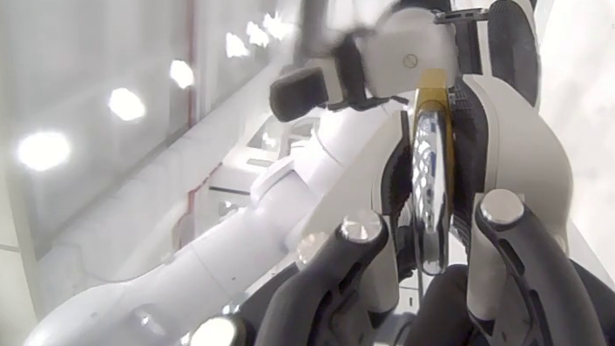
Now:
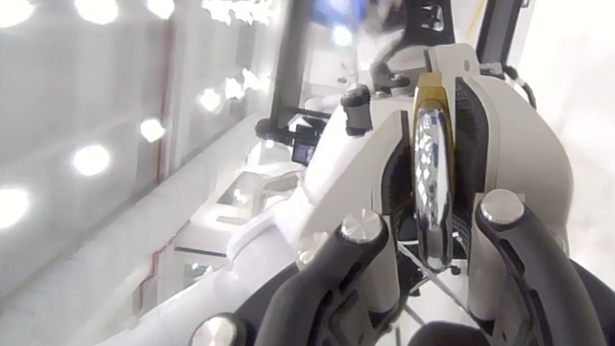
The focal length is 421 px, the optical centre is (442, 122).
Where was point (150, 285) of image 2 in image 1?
[187, 222]
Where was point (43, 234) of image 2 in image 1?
[85, 174]
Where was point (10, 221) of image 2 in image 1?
[52, 164]
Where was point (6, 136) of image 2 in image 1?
[43, 81]
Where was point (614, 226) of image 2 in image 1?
out of view
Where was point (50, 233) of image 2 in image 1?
[92, 173]
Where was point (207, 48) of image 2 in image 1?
out of view
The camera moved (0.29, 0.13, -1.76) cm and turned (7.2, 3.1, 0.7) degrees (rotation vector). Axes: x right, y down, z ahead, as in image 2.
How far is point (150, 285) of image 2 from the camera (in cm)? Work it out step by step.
Match in image 1: (187, 222)
Lens distortion: too large to triangulate
Estimated depth ≈ 499.2 cm
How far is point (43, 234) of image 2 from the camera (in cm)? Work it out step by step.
Match in image 1: (85, 174)
Lens distortion: too large to triangulate
Estimated depth ≈ 406.9 cm
